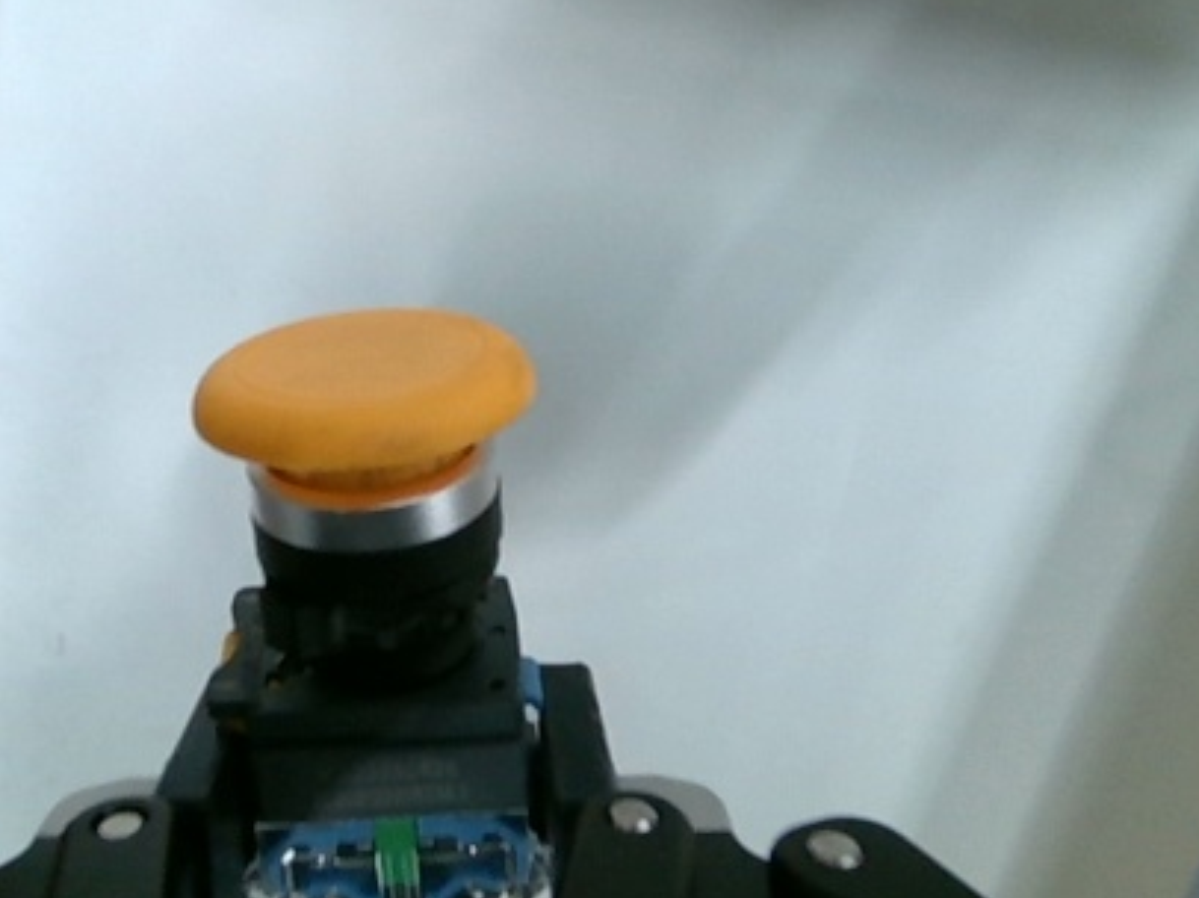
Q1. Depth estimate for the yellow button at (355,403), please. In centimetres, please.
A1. The camera is 12.8 centimetres from the yellow button at (355,403).

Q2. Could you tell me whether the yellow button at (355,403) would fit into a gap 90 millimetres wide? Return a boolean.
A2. True

